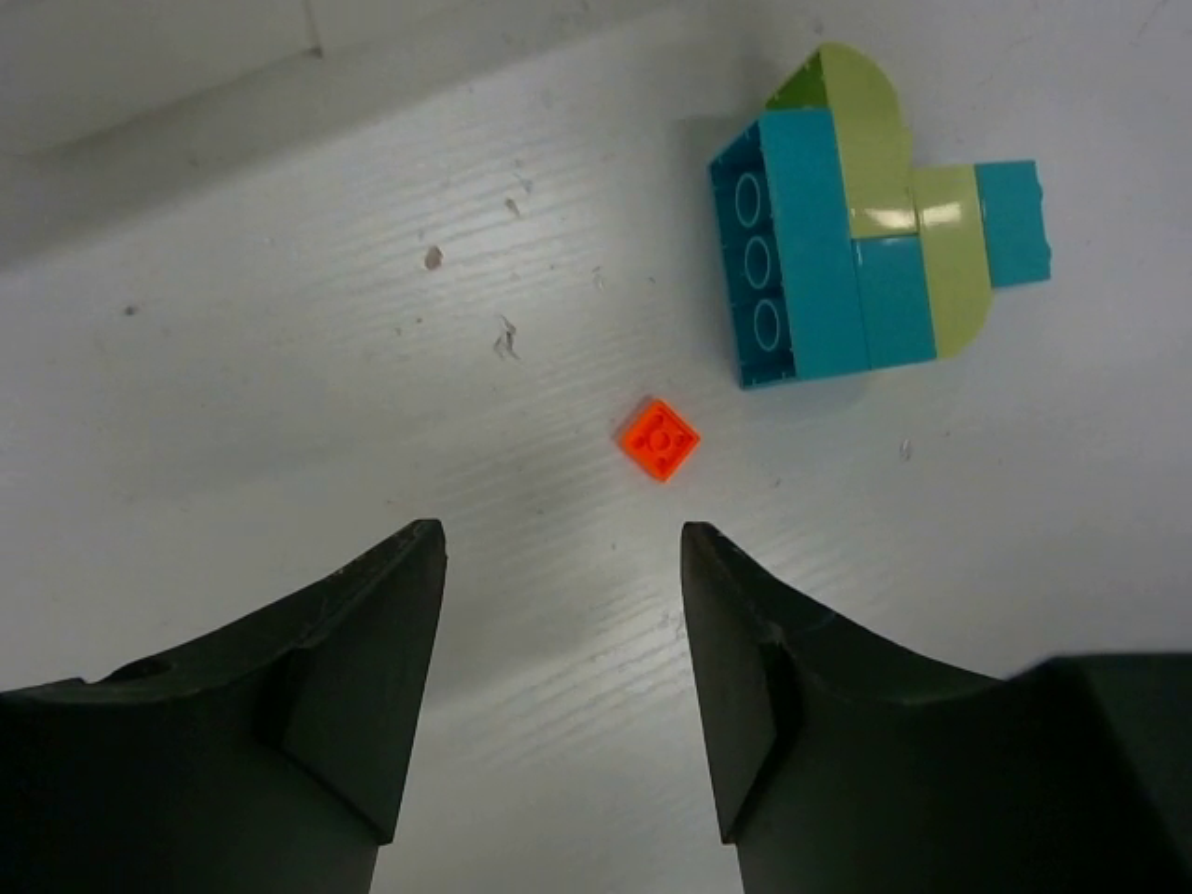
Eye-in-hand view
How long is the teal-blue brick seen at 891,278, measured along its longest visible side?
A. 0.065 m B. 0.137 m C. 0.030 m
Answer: C
